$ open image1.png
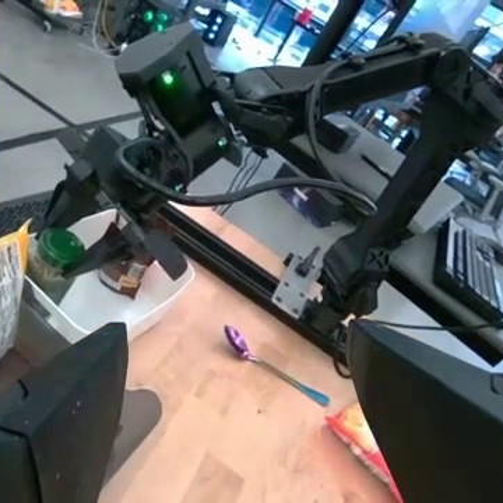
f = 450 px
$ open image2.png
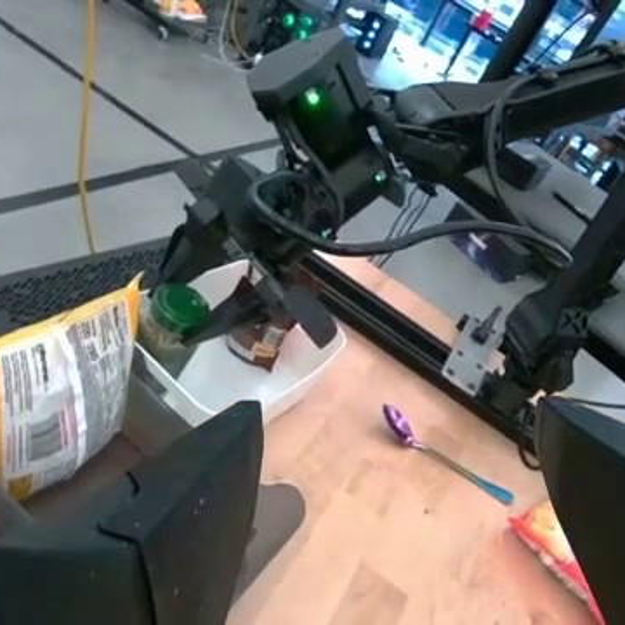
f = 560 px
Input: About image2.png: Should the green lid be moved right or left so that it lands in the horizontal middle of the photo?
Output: Right.
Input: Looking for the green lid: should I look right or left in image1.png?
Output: Left.
